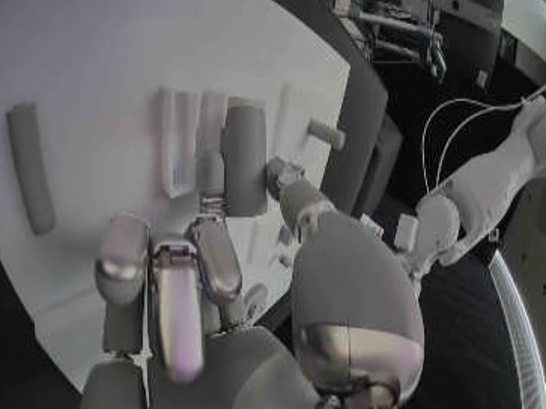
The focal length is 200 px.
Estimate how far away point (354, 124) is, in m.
0.355
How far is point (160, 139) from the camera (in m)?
0.115
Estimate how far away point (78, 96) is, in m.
0.072
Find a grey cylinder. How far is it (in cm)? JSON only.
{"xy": [245, 131], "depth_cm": 12.5}
